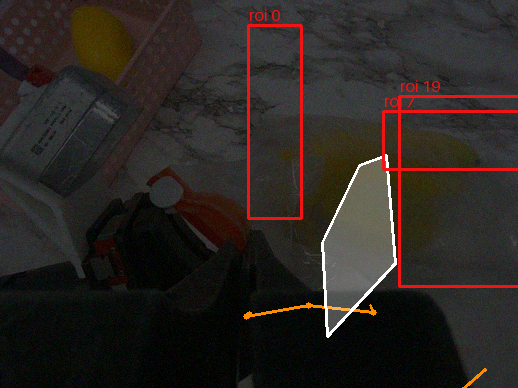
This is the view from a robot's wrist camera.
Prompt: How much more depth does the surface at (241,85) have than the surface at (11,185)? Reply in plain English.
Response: Seen from the camera, the surface at (241,85) lies further off than the surface at (11,185) by about 11.0 inches.

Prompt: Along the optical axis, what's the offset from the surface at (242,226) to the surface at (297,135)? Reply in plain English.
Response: The camera's distance to the surface at (297,135) is greater than its distance to the surface at (242,226) by 8.1 inches.

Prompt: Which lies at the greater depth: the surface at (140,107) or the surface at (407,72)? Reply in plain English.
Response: Comparing the surface at (140,107) with the surface at (407,72), the object at greater depth is the surface at (407,72).

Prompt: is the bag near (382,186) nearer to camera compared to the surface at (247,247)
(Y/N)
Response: N

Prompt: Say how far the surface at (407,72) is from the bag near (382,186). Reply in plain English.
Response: Taking depth into account, the surface at (407,72) and the bag near (382,186) are 5.6 inches apart.

